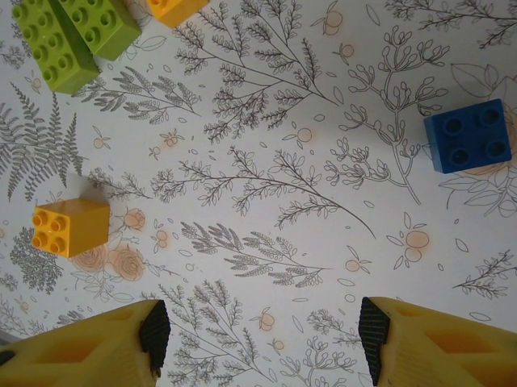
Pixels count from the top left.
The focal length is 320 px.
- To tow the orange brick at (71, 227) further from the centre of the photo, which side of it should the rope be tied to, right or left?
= left
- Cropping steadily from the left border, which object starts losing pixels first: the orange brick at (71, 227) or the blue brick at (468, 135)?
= the orange brick
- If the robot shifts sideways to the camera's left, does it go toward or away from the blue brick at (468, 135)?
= away from
